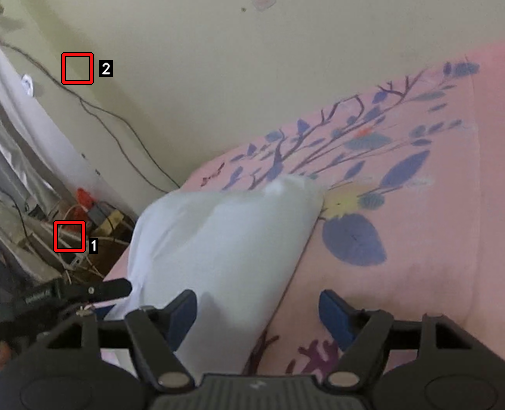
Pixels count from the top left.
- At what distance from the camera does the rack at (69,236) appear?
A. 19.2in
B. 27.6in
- B. 27.6in
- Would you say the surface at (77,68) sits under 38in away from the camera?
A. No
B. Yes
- B. Yes
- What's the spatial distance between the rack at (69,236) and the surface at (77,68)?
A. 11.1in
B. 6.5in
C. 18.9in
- C. 18.9in
